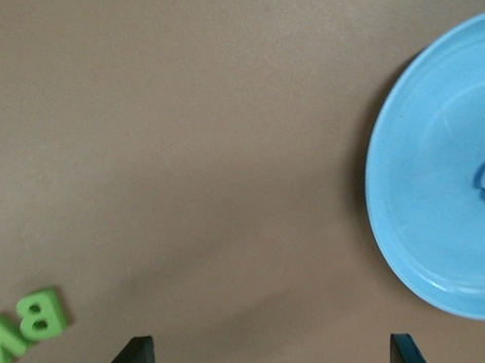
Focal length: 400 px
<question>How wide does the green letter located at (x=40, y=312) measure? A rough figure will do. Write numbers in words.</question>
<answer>three centimetres</answer>
